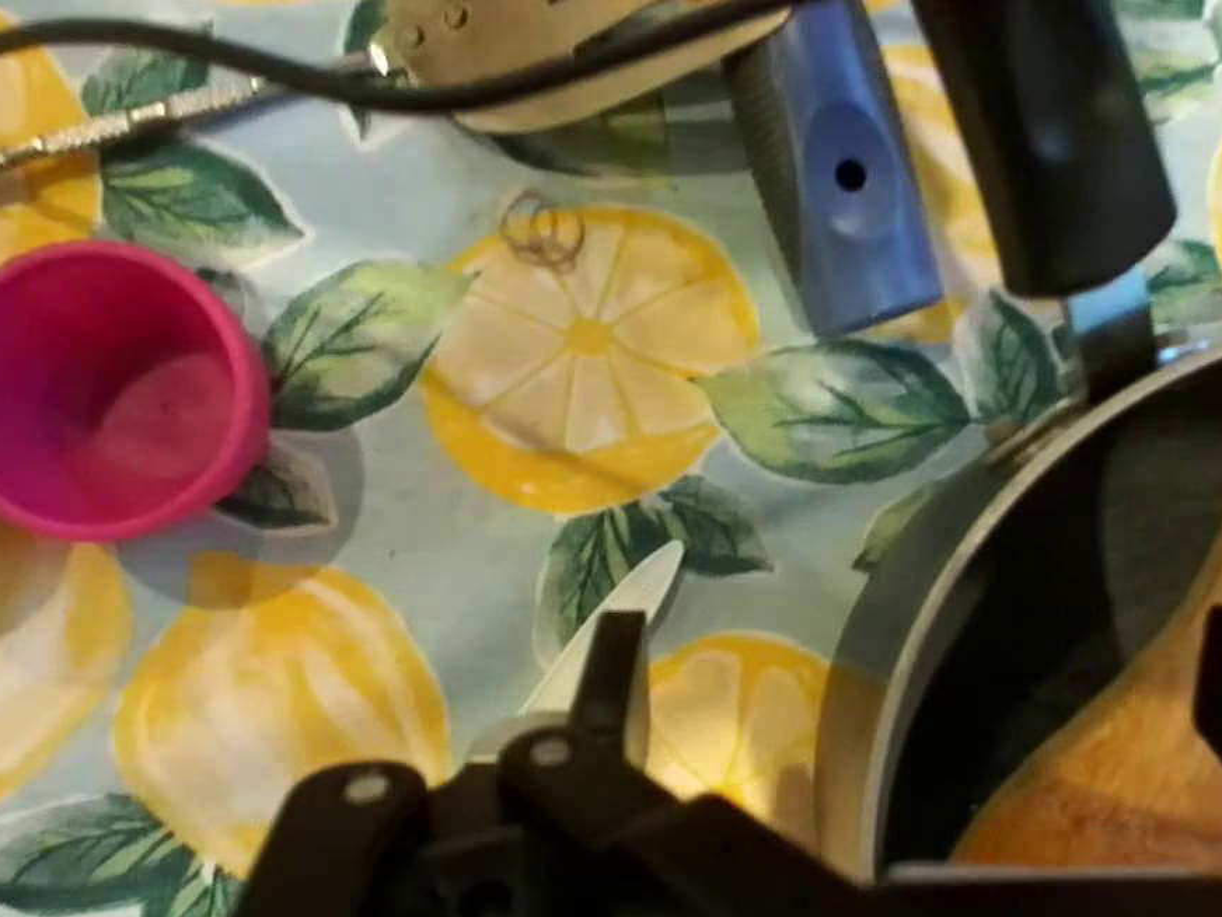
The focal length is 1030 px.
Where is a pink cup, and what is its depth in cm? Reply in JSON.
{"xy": [98, 366], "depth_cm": 22.4}
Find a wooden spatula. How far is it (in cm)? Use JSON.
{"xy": [1120, 797], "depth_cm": 19.5}
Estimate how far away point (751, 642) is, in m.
0.243
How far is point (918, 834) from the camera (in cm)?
23.4
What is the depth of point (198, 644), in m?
0.232
